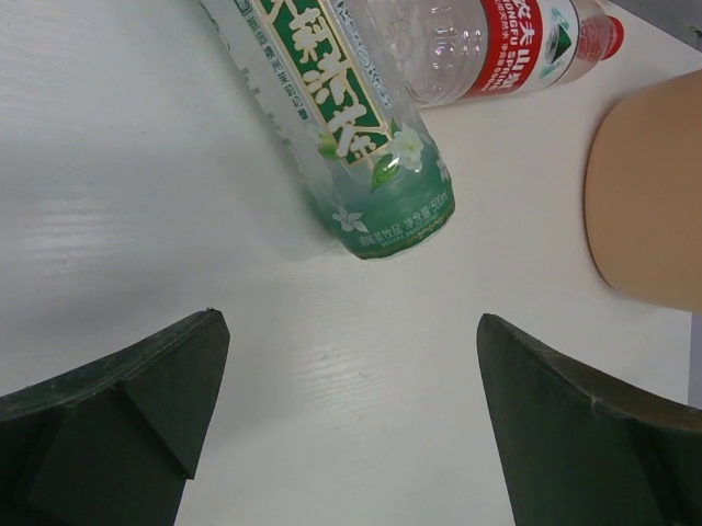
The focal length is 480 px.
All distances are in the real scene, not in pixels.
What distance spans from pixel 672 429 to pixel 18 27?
22.8cm

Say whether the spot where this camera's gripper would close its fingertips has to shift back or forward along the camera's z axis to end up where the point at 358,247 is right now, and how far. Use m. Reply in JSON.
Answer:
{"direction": "forward", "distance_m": 0.076}

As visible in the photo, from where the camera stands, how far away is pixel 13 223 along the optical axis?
0.587ft

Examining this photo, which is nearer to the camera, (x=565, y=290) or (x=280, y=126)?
(x=280, y=126)

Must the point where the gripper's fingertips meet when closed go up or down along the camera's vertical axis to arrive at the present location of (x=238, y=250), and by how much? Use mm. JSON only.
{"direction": "up", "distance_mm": 24}

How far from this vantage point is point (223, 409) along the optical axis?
232mm

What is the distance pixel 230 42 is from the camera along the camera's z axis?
0.196m

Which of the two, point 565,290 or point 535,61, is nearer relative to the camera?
point 535,61

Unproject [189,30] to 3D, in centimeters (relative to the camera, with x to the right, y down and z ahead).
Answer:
(-7.1, -10.3, 21.2)

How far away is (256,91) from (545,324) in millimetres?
305

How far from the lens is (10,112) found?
177 mm

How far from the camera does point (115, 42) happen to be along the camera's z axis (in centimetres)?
19.6

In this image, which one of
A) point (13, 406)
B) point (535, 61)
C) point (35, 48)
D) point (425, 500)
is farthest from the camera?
point (425, 500)

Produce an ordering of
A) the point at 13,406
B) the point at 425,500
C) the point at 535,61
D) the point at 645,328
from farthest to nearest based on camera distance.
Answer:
the point at 645,328 > the point at 425,500 > the point at 535,61 > the point at 13,406

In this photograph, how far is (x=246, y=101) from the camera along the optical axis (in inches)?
9.04

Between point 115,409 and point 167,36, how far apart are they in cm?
17.7

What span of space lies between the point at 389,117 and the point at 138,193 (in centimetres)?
11.1

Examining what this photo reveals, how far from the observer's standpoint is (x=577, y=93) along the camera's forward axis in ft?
1.318

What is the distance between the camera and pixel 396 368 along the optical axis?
0.975 feet

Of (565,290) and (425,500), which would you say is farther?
(565,290)

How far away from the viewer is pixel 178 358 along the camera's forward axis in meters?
0.113

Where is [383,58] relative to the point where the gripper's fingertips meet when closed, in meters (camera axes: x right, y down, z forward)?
(0.014, -0.104, 0.050)

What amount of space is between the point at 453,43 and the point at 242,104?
0.105m

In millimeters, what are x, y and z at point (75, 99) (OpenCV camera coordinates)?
(-108, -64, 189)

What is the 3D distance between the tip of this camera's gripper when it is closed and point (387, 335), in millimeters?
147

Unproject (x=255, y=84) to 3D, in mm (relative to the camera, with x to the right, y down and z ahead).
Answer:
(-41, -76, 205)

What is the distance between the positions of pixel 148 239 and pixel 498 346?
155 mm
